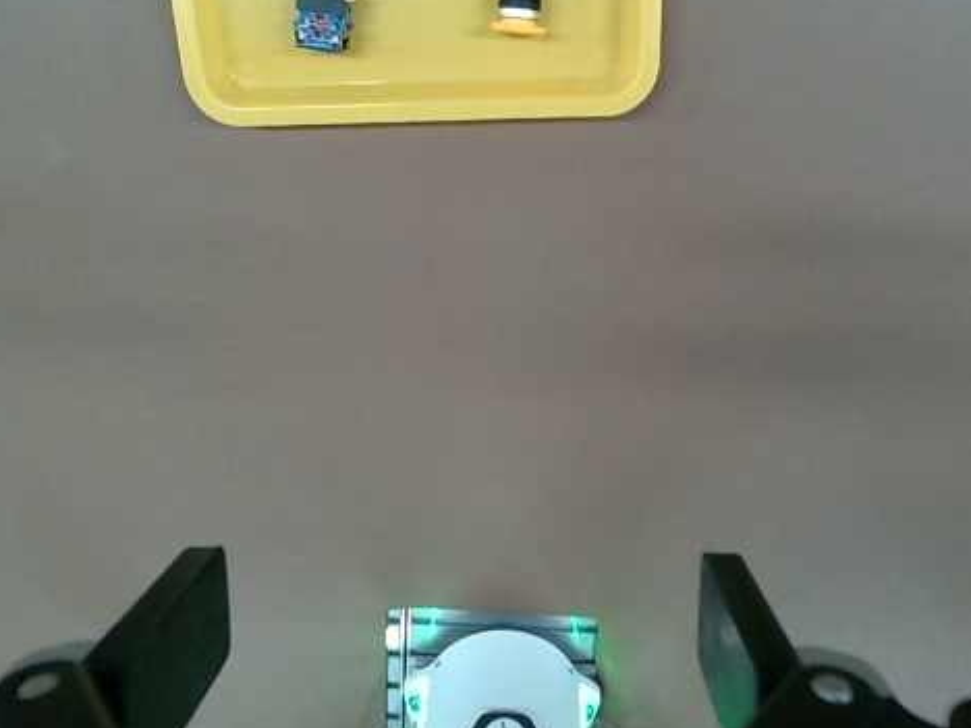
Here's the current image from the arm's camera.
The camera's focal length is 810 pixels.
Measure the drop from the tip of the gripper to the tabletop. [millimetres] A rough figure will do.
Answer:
470 mm
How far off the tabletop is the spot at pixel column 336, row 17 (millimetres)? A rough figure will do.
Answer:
29 mm
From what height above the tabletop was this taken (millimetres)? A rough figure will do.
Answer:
606 mm
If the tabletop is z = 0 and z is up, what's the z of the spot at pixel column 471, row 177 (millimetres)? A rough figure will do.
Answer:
0 mm
